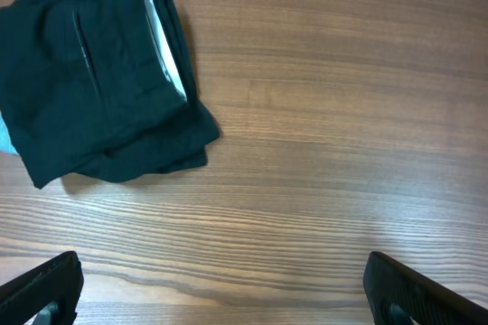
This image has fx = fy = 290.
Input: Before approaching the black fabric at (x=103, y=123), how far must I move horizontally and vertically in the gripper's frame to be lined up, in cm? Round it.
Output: left: 17 centimeters and down: 5 centimeters
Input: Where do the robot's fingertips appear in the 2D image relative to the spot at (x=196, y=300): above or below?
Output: above
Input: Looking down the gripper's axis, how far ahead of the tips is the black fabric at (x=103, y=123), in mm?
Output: 312 millimeters
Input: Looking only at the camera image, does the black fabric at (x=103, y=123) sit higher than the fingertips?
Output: yes
